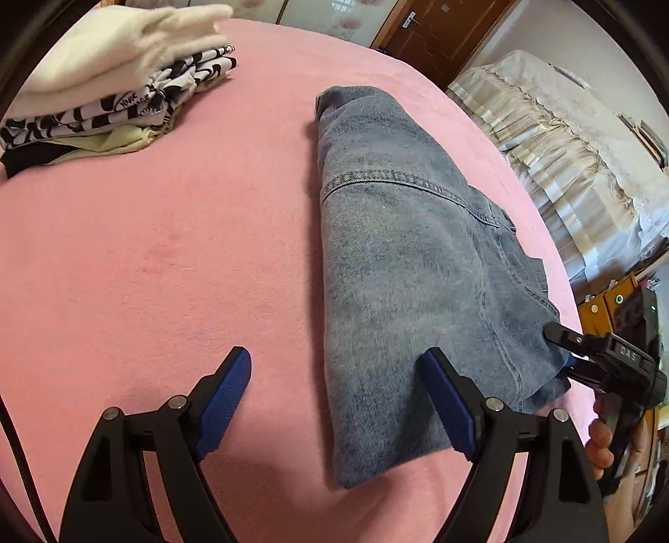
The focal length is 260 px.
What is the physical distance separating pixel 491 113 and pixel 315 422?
1543 mm

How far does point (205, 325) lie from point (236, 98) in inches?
10.61

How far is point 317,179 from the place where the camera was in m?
0.195

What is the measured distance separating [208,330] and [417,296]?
10.9 cm

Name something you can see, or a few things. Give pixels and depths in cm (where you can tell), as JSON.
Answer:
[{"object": "draped cream cover", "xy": [576, 138]}, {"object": "folded jeans", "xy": [410, 267], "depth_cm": 13.8}, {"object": "wooden door", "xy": [439, 33]}]

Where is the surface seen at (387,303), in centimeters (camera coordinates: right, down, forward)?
(2.7, 1.0, 12.6)

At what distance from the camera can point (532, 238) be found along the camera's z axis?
0.342 m

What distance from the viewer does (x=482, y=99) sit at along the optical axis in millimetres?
1004

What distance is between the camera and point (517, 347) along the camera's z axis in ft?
0.549

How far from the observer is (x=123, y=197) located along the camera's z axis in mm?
122

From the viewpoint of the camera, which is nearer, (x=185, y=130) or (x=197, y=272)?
(x=197, y=272)

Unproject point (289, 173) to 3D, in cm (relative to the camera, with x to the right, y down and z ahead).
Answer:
(-3.5, -8.6, 18.5)

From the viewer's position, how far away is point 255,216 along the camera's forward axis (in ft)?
0.507

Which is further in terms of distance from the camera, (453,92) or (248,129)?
(453,92)

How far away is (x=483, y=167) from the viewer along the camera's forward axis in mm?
397

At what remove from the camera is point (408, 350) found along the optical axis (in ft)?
0.386

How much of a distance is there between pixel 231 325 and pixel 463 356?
0.130m

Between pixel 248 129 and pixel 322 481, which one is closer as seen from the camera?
pixel 322 481
